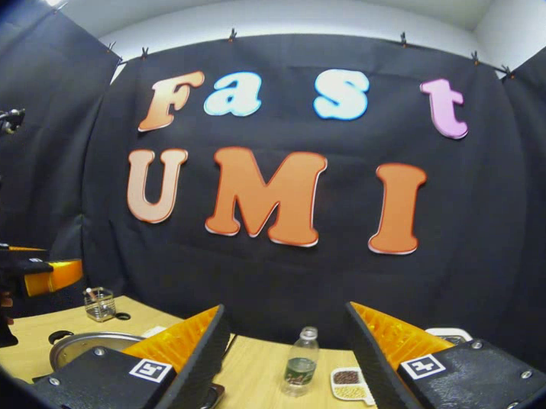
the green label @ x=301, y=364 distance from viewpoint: 43.7 centimetres
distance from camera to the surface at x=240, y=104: 83.5 centimetres
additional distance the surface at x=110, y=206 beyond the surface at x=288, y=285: 15.6 centimetres
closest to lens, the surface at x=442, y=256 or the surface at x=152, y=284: the surface at x=442, y=256
